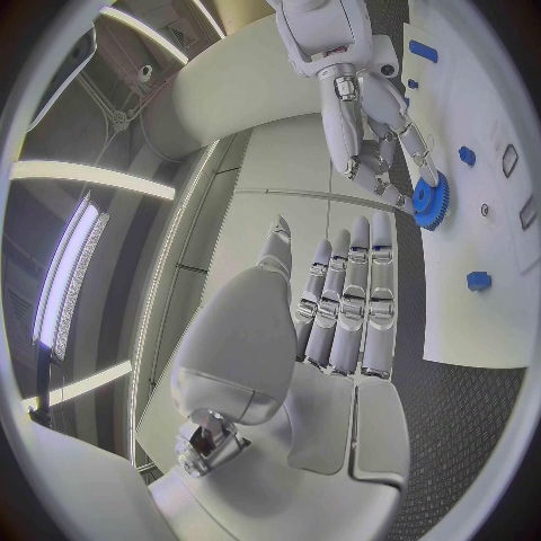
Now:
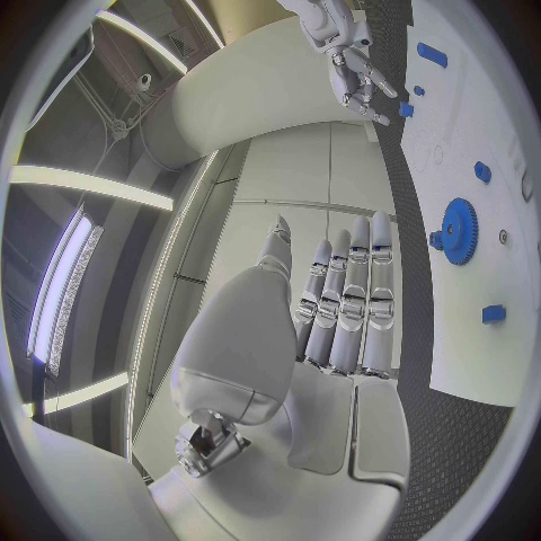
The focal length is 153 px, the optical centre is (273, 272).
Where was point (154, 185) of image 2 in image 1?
[156, 175]
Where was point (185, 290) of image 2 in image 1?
[187, 279]
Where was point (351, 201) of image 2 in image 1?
[351, 191]
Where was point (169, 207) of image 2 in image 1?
[171, 197]
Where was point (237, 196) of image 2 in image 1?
[238, 186]
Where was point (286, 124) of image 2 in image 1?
[288, 114]
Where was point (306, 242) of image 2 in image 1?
[306, 231]
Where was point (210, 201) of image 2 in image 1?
[211, 191]
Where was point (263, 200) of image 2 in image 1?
[264, 189]
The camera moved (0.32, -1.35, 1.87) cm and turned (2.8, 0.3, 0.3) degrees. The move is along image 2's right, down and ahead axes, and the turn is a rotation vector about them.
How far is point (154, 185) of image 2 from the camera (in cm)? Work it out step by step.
Match in image 1: (156, 175)
Lens distortion: too large to triangulate
Depth by eye ≈ 153.0 cm
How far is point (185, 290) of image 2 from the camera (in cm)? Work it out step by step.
Match in image 1: (187, 279)
Lens distortion: too large to triangulate
Depth by eye ≈ 170.4 cm
